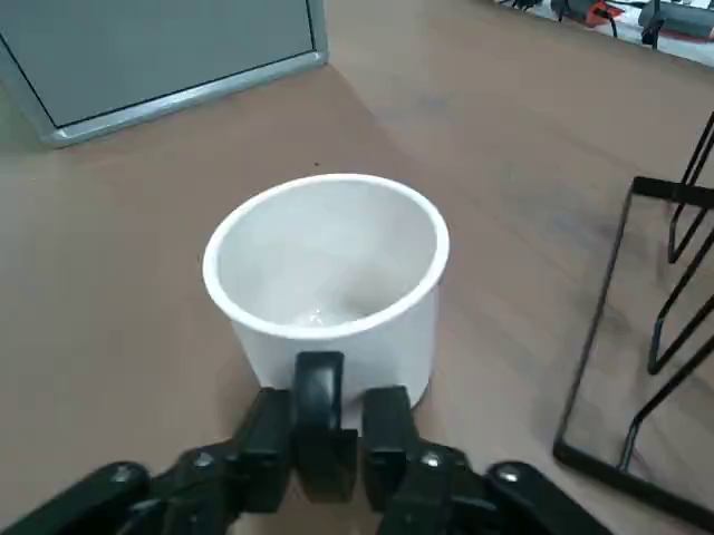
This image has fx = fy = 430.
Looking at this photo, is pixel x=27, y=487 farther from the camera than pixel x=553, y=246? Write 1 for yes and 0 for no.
0
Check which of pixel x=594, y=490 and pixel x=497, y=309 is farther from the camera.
pixel x=497, y=309
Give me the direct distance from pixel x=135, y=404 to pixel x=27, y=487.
2.1 inches
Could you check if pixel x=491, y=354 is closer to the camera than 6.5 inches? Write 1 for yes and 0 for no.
0
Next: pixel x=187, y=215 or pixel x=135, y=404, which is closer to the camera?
pixel x=135, y=404
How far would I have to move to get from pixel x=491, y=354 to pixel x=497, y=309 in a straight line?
1.3 inches
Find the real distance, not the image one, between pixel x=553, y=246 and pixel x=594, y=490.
6.0 inches
